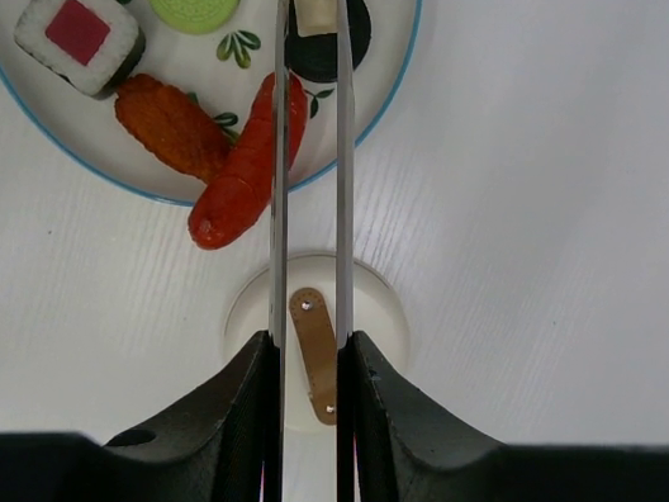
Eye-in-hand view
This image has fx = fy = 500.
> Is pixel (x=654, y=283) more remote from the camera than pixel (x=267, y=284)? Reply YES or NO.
YES
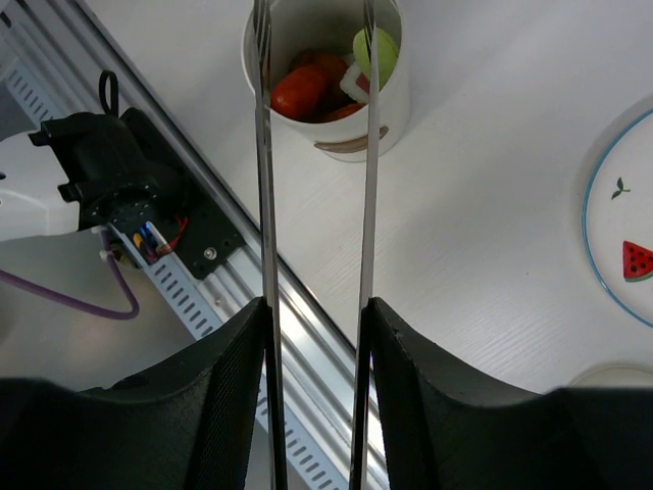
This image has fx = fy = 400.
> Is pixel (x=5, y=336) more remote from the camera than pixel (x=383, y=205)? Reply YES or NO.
YES
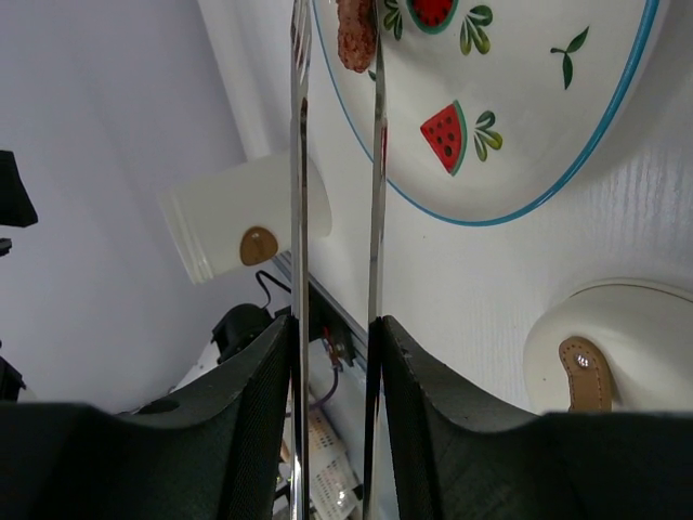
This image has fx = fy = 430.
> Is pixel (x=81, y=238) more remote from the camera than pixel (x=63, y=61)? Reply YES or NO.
YES
